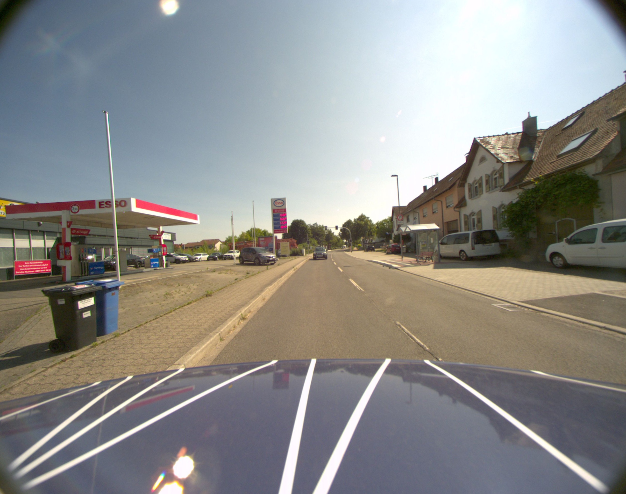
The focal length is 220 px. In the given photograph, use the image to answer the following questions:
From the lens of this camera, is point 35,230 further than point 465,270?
Yes

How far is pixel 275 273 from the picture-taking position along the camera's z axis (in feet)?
43.8

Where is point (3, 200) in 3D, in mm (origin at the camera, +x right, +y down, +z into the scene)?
(-22846, -3611, 16176)

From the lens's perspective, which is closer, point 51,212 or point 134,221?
point 51,212

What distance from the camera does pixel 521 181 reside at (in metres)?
13.5

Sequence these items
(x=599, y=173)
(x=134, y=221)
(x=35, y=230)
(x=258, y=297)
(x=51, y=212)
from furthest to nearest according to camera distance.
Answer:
(x=35, y=230) > (x=134, y=221) > (x=51, y=212) > (x=599, y=173) > (x=258, y=297)

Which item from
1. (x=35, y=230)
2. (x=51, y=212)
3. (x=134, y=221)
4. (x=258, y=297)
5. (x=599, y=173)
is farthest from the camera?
(x=35, y=230)

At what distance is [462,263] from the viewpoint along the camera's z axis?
44.5 ft

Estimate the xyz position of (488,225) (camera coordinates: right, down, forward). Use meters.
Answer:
(13.83, -1.86, 17.41)

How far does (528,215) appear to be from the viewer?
13251 mm

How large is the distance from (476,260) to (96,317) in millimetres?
17861

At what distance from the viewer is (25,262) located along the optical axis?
1725cm

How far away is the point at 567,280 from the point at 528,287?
1.82 m

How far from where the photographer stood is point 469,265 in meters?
12.6

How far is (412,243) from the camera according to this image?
127 feet

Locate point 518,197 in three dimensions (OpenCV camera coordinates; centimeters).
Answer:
(1208, -307, 1300)

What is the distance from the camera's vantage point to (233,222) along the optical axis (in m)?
19.2

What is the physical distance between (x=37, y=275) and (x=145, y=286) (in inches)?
705

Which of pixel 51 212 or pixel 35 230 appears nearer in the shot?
pixel 51 212

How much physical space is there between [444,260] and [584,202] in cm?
754

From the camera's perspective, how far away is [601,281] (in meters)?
6.75

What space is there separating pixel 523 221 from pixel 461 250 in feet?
12.4

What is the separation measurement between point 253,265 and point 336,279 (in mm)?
11052
